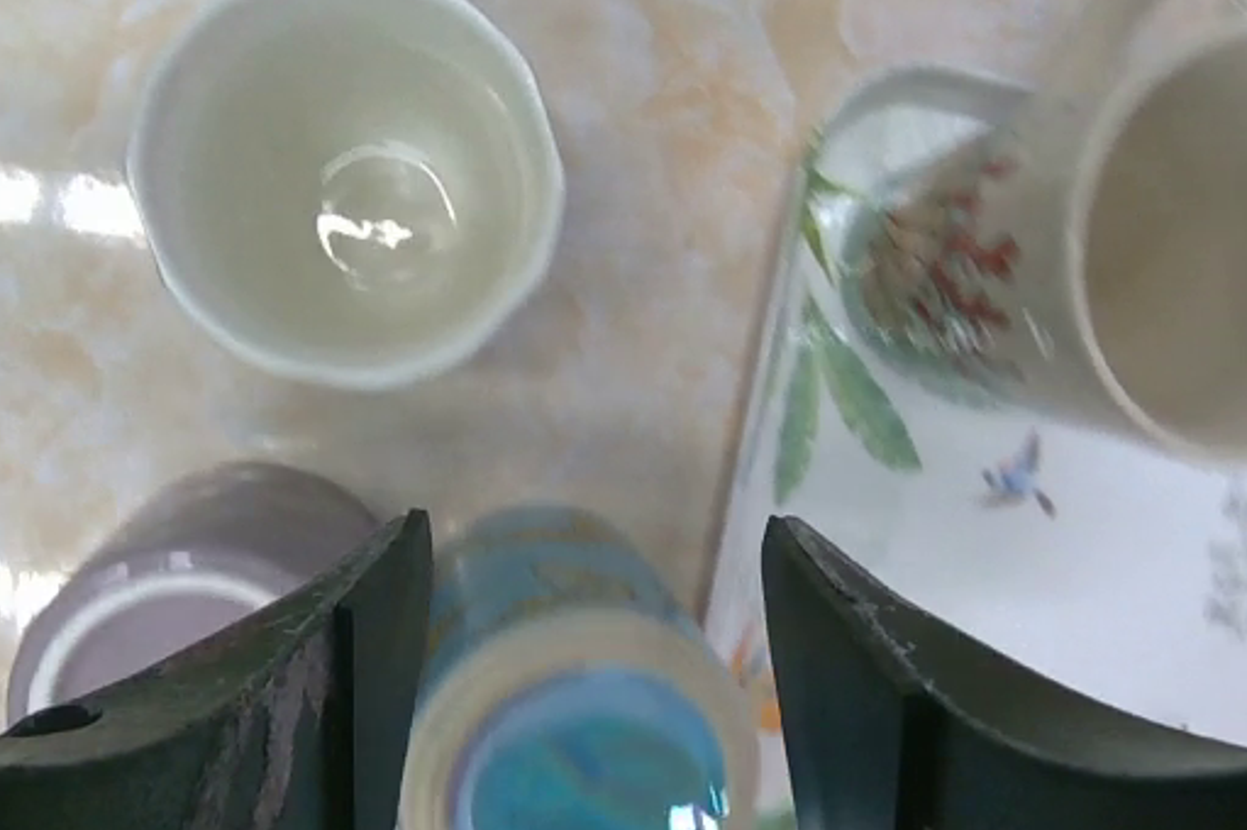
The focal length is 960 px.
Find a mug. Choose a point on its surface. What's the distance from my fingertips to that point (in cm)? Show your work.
Where the fingertips would meet: at (600, 543), depth: about 14.9 cm
Mug: at (345, 174), depth: about 29.3 cm
Ahead = object depth - fingertip depth = 29.3 - 14.9 = 14.4 cm
Right of the fingertips: about -8.2 cm
Down from the fingertips: about -9.4 cm
Straight-line distance = sqrt(ahead^2 + right^2 + down^2) = sqrt(14.4^2 + (-8.2)^2 + (-9.4)^2) = 19.1 cm
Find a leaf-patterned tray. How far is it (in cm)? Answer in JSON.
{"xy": [1218, 606], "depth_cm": 36.7}
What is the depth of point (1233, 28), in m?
0.187
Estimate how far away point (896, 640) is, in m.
0.096
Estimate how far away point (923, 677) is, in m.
0.087
